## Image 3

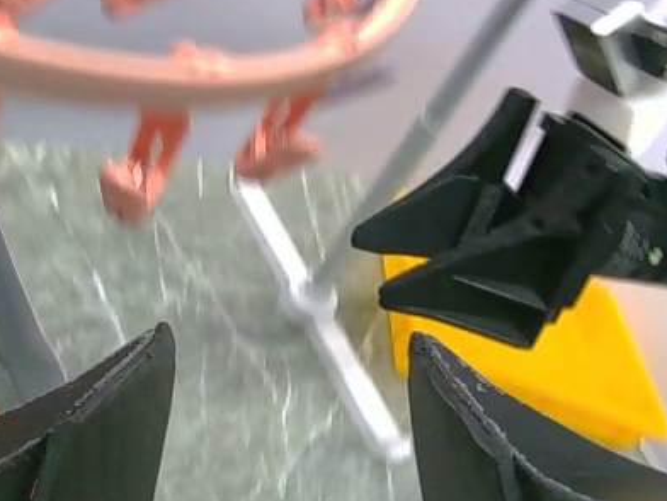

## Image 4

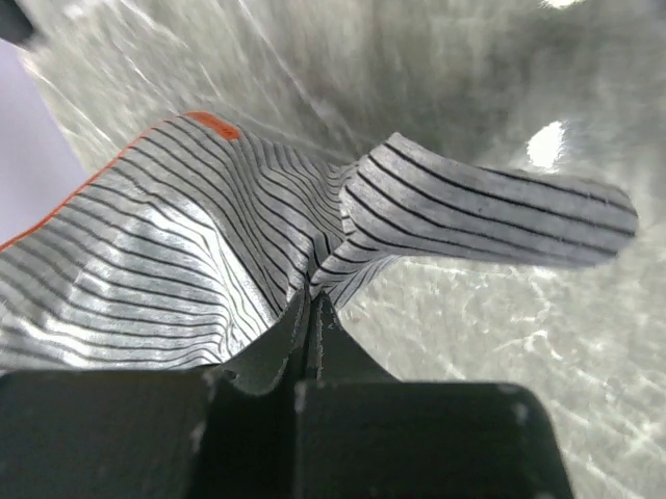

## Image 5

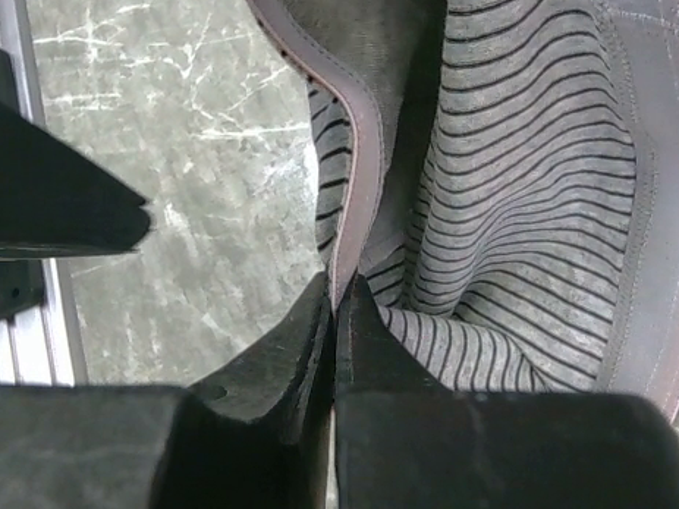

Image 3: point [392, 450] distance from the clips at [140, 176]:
454 mm.
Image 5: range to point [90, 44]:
408 mm.
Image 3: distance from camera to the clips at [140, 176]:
220 mm.
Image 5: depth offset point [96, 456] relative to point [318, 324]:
-76 mm.
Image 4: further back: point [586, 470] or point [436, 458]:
Point [586, 470].
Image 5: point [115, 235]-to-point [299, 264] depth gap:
214 mm.
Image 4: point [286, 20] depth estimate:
230 mm.
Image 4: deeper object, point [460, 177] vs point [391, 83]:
Point [391, 83].
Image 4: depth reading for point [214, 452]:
38 mm.
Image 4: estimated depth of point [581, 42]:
157 mm.
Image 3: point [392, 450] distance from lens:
607 mm.
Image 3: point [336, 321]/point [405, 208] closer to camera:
Point [405, 208].
